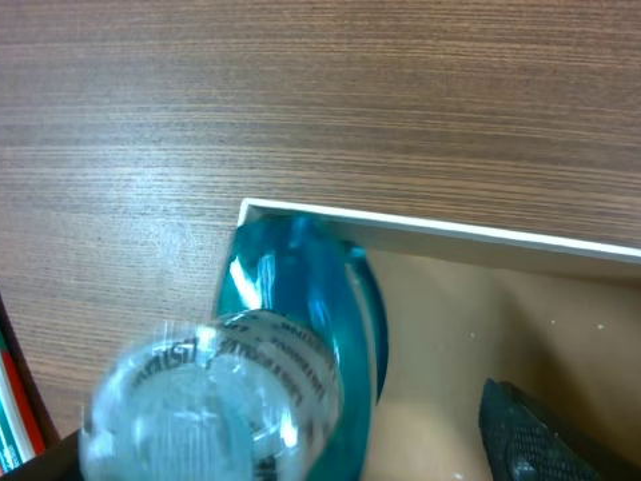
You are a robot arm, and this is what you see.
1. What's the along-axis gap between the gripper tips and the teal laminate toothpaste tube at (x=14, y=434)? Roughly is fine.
9cm
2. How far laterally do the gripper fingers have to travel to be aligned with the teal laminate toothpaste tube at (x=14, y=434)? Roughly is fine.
18cm to the left
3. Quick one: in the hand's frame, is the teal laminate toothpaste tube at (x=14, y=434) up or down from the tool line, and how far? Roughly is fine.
12cm down
